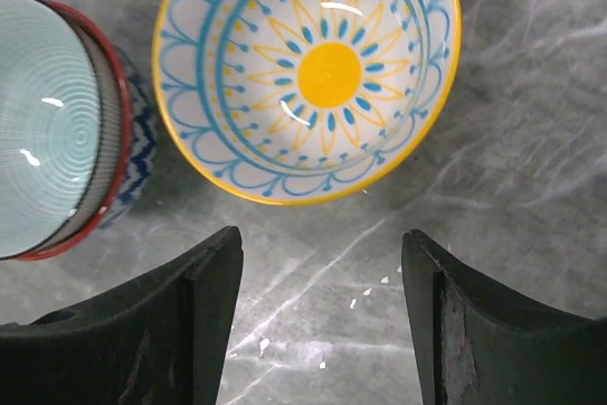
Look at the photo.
Q1. how far sideways is the pale teal bowl @ (x=35, y=92) from the tool tip
A rough figure will do. Spell it out.
A1. Left: six inches

Q2. From fingertips to the yellow floral bowl @ (x=309, y=33), what's the distance? A rough figure will do. Spell it out.
A2. Four inches

Q3. If we only count the gripper's forward direction, how far is the pale teal bowl @ (x=35, y=92) from the fingertips? A rough figure will do. Spell it out.
A3. Three inches

